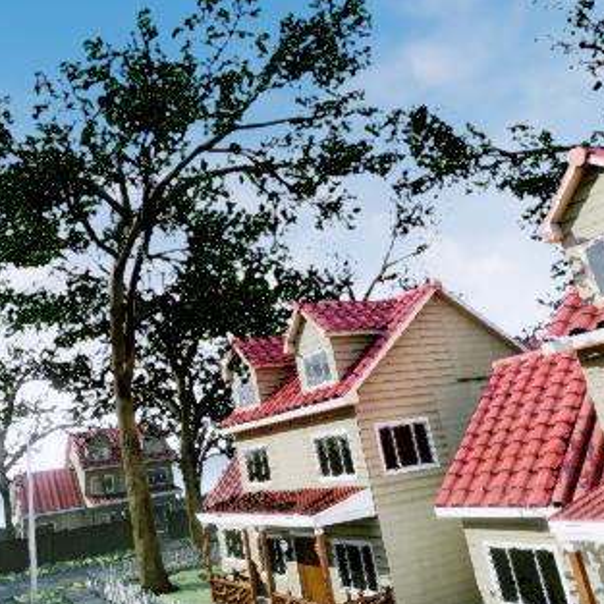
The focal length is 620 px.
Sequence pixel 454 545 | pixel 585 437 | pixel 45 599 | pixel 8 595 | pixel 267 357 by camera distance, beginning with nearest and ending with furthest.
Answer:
pixel 585 437 < pixel 454 545 < pixel 267 357 < pixel 45 599 < pixel 8 595

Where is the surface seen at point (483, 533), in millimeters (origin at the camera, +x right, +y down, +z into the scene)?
(4062, 5348, 15929)

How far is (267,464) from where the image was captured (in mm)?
22787

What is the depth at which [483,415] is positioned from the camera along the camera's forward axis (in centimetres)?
1768

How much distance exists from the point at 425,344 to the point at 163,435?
36470 millimetres

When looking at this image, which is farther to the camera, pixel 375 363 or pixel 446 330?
pixel 446 330

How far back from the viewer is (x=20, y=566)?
44.0m

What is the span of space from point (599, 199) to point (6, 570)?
4627 cm

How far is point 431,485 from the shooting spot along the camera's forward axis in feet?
62.2

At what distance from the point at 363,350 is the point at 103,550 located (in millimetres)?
36970

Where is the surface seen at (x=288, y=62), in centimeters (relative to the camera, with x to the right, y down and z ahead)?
(-88, -1287, 3232)

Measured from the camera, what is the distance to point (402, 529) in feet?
59.1

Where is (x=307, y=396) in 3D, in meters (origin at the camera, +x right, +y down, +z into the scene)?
(0.01, 2.90, 20.02)

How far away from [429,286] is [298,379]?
18.3 ft

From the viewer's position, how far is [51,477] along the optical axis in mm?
53892

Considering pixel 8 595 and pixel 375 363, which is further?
pixel 8 595

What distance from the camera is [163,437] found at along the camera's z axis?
57.2 m

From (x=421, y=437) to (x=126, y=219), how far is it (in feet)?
74.3

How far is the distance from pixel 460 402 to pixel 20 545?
124ft

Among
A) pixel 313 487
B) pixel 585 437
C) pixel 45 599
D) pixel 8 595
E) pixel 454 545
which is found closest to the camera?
pixel 585 437

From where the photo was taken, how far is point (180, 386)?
4000 cm

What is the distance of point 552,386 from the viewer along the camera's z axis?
16.3 metres

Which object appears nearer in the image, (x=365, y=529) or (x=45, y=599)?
(x=365, y=529)
